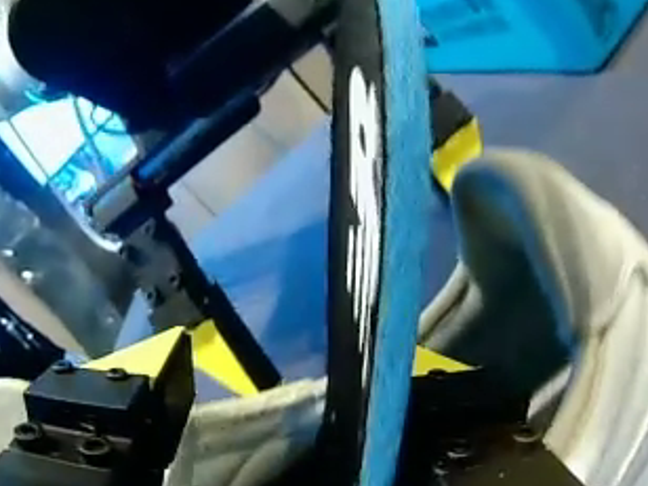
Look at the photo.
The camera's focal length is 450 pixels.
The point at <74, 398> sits 7.4 centimetres from the camera.
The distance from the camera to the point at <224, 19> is 13.5 centimetres.
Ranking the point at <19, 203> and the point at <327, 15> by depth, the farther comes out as the point at <19, 203>.
